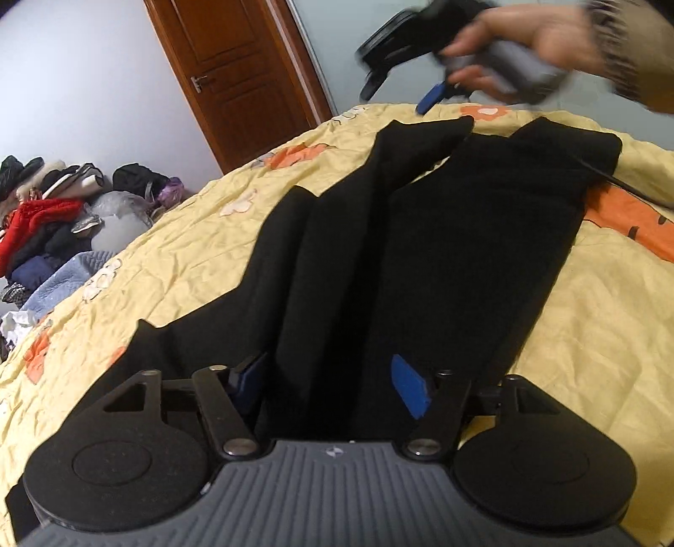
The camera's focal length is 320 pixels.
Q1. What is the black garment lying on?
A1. It is lying on a bed with a patterned yellow cover.

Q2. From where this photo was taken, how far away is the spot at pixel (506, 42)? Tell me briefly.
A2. Depth: 0.138m.

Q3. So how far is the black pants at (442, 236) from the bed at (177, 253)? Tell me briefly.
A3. Best guess: 0.319m.

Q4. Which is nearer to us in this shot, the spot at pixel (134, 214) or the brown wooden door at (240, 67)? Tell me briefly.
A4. Closer: the spot at pixel (134, 214)

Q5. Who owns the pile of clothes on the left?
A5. I can't tell from the photo who owns it.

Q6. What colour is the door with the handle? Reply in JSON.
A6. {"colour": "brown"}

